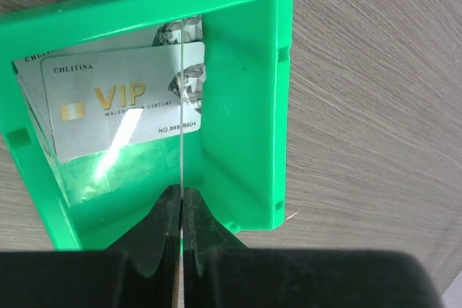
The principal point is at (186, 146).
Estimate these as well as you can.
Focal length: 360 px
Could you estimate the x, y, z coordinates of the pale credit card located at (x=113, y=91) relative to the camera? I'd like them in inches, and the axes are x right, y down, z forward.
(-1.5, -1.1, 7.3)
